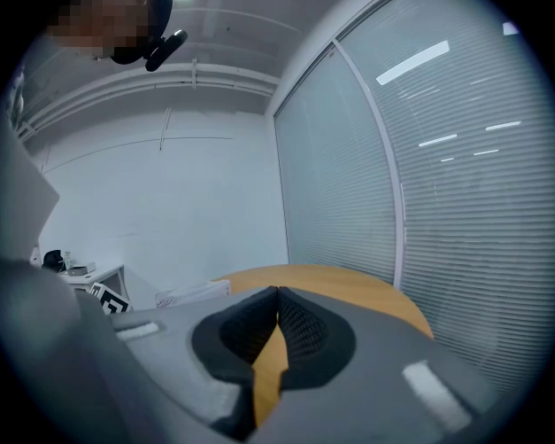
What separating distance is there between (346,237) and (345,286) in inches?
13.67

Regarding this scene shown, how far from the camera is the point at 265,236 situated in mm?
1645

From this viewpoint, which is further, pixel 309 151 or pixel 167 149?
pixel 167 149

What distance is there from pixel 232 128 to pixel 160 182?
1141 mm

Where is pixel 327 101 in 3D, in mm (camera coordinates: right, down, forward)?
(369, -905, 757)

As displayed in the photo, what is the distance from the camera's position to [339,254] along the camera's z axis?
851mm

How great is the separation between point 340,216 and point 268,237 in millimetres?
1014

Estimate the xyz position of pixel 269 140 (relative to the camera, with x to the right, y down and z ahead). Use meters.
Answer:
(-0.109, -1.095, 1.621)

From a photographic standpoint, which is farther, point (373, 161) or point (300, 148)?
point (300, 148)

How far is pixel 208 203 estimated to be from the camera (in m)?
1.40

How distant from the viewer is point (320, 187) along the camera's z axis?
959 millimetres

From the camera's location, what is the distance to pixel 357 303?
40.2 cm

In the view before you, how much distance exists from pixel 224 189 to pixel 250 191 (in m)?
0.32

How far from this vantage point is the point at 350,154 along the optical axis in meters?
0.69

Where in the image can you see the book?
(194, 294)

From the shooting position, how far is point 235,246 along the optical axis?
4.926 ft

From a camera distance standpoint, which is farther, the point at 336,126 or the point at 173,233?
the point at 173,233

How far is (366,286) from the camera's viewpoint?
0.49 metres
